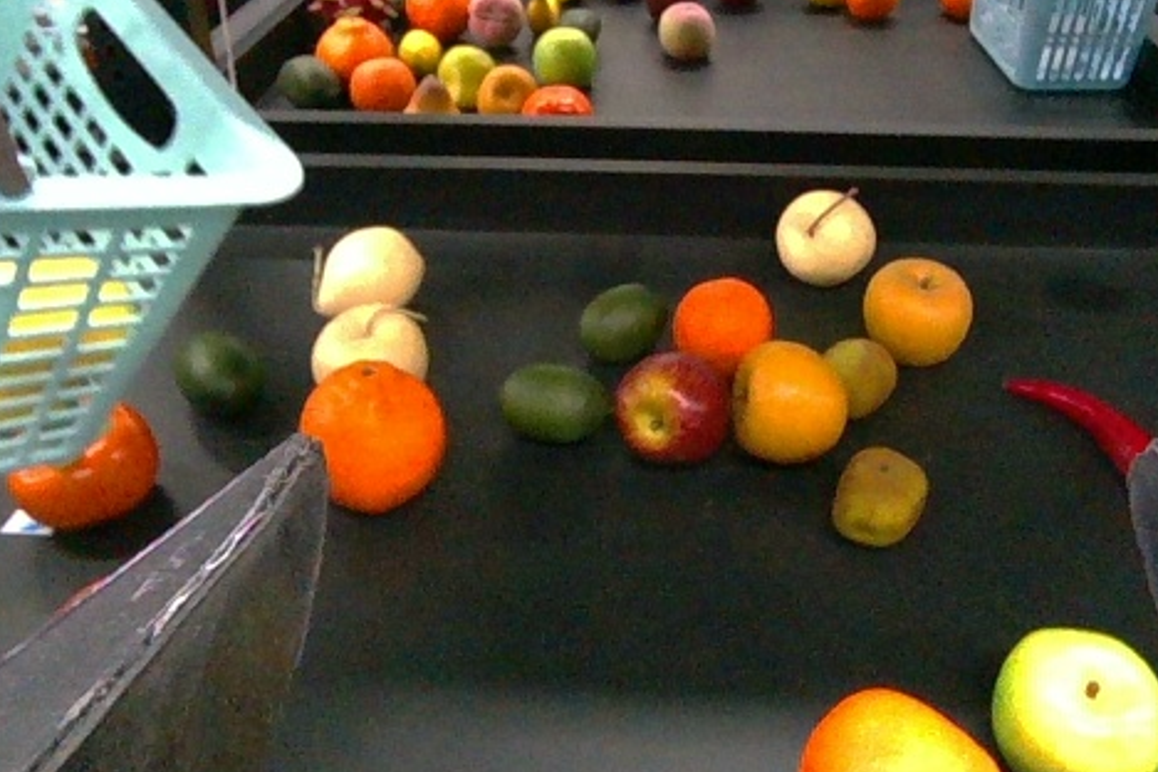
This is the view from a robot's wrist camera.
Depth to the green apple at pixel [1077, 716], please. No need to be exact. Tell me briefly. Close to 48 centimeters.
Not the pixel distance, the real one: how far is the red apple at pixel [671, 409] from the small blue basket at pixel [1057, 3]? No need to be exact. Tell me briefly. Roughly 93 centimeters in a straight line.
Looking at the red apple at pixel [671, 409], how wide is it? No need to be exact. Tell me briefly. Approximately 8 centimeters.
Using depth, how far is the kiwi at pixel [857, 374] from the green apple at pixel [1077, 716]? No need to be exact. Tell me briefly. Approximately 30 centimeters.
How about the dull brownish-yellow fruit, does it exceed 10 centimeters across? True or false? False.
